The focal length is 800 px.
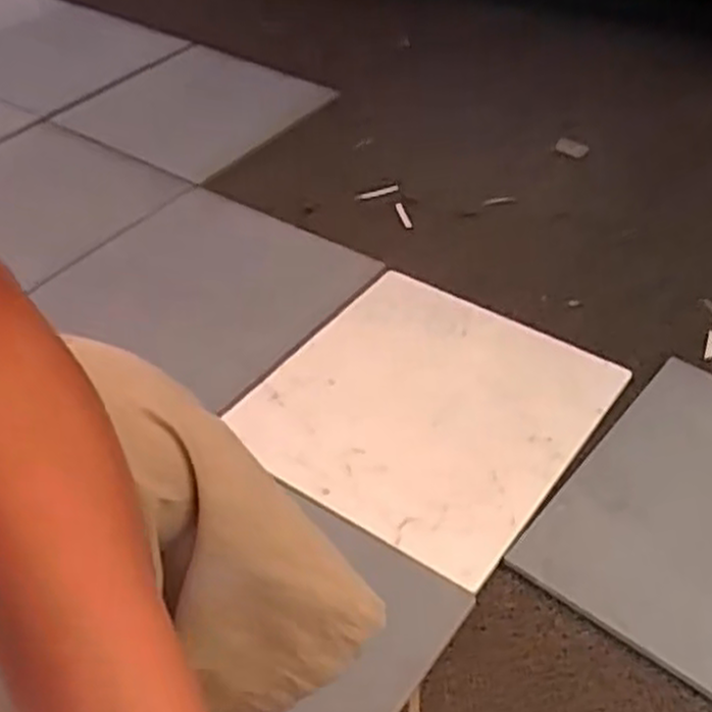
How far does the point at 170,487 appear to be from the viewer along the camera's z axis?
319 mm

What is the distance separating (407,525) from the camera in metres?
0.684

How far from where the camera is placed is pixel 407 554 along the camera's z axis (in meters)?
0.667

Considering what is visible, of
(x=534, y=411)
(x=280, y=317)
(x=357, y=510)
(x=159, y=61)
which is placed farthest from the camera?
(x=159, y=61)

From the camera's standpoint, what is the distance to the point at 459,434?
75.4 cm

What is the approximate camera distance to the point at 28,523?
22.3cm

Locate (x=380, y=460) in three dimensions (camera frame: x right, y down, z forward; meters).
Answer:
(0.023, 0.097, 0.737)

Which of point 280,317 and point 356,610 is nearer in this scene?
point 356,610

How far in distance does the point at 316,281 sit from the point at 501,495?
1.177 feet

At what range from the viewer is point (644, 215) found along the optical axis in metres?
1.030

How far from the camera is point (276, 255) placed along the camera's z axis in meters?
0.952

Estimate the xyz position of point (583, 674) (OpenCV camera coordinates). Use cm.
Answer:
(17.2, 24.1, 57.9)

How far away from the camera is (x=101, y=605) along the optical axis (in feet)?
0.711

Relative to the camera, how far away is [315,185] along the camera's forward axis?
42.72 inches

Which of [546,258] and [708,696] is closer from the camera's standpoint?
[708,696]

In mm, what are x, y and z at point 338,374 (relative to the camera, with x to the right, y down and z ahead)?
(-17, 20, 826)

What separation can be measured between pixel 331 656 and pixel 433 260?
0.748 metres

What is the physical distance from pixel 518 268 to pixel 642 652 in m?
0.563

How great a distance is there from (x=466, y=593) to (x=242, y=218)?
0.604 metres

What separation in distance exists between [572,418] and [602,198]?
1.347 ft

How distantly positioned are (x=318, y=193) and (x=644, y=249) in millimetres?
424

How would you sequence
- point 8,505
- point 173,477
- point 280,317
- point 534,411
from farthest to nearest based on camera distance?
point 280,317
point 534,411
point 173,477
point 8,505

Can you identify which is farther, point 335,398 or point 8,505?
point 335,398
